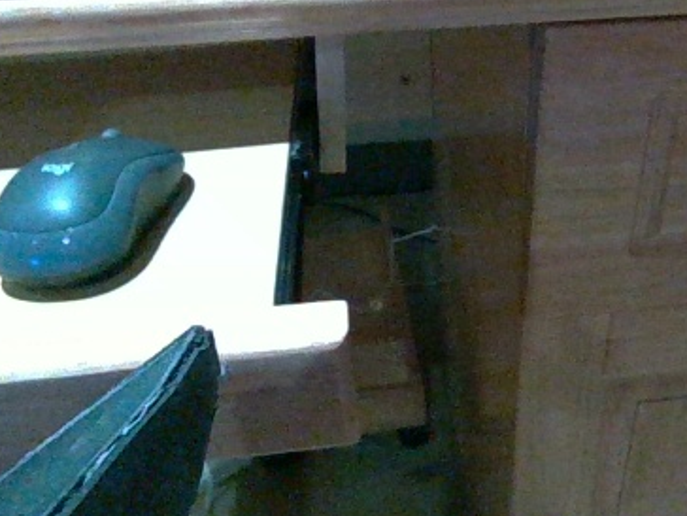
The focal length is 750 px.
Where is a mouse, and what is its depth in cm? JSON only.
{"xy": [83, 210], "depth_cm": 27.1}
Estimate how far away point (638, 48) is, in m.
0.377
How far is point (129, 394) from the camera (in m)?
0.084
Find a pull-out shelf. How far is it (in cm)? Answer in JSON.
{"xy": [19, 352], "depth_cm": 21.9}
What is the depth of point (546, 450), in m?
0.554
